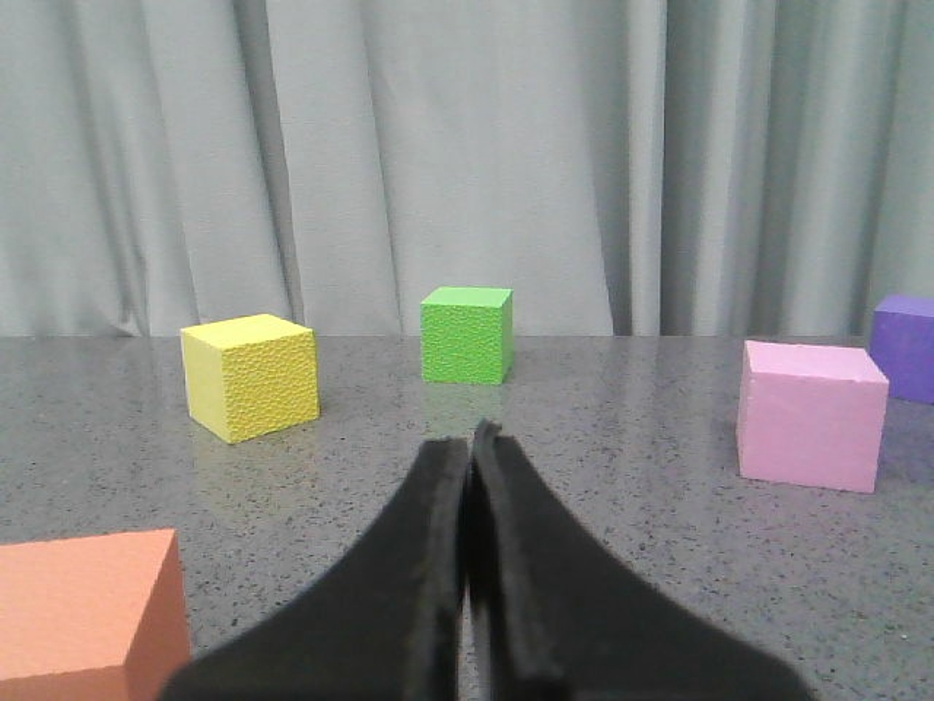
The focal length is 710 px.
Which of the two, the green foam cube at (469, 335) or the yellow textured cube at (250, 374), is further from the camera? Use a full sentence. Between the yellow textured cube at (250, 374) and the green foam cube at (469, 335), the one that lies farther from the camera is the green foam cube.
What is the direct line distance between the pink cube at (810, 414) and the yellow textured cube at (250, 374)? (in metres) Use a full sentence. The pink cube at (810, 414) and the yellow textured cube at (250, 374) sit about 0.309 metres from each other.
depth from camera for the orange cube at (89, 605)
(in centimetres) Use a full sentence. The z-distance from the camera to the orange cube at (89, 605) is 18.1 centimetres.
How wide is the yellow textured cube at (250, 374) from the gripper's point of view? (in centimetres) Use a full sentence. The width across the yellow textured cube at (250, 374) works out to 8.5 centimetres.
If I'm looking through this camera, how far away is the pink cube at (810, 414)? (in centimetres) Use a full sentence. Measured from the camera, the pink cube at (810, 414) is 36.2 centimetres away.
